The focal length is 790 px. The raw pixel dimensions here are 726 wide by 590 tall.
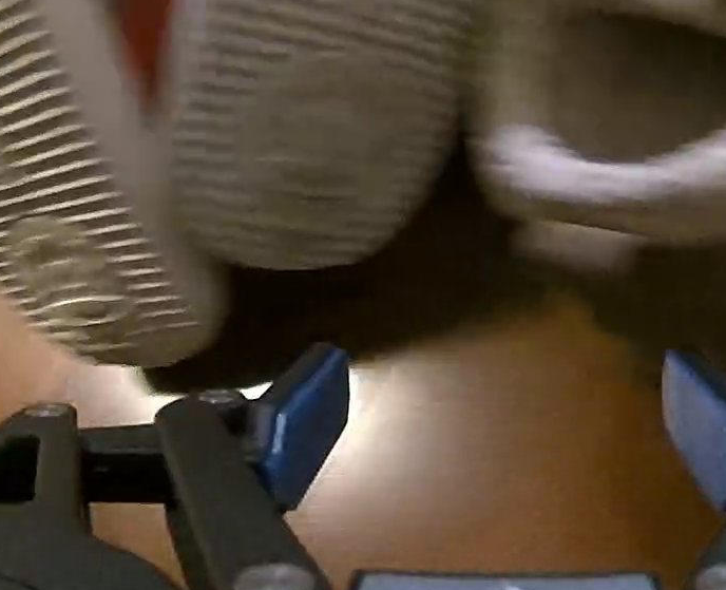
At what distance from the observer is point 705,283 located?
0.682 feet

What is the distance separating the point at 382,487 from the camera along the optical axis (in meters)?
0.24

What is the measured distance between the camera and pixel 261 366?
277 mm

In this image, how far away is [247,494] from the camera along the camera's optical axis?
8.0 cm

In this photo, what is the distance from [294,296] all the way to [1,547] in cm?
21.4

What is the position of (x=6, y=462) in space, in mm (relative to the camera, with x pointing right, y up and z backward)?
(-44, -21, -89)

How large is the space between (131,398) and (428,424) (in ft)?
0.43

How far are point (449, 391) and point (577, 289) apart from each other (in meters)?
0.05

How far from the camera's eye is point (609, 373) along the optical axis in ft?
0.70

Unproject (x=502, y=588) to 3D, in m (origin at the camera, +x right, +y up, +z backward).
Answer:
(0.011, -0.025, -0.064)

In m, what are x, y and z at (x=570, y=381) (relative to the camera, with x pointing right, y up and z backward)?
(0.059, -0.025, -0.220)

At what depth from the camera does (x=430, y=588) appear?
0.06 meters

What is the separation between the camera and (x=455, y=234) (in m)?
0.26

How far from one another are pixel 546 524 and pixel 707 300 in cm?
7.8

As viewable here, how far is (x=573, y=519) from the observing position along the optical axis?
205 mm

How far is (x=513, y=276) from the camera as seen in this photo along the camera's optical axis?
0.787ft

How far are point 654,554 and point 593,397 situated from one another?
4.9cm

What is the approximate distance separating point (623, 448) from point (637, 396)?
1.5cm
